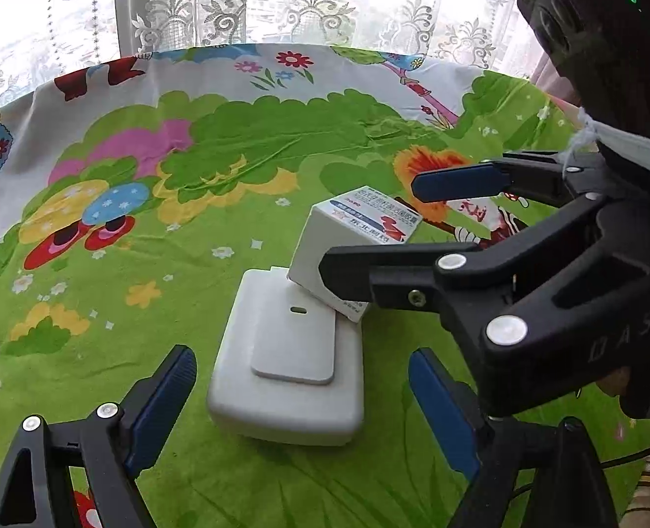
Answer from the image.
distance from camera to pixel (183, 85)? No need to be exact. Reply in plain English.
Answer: From where the picture was taken, pixel (183, 85) is about 25cm away.
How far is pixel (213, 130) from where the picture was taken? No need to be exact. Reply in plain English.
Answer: Pixel (213, 130) has a depth from the camera of 24cm.
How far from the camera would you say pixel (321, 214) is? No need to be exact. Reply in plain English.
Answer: The camera sees pixel (321, 214) at a depth of 12cm.
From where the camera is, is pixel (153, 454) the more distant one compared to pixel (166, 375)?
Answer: no
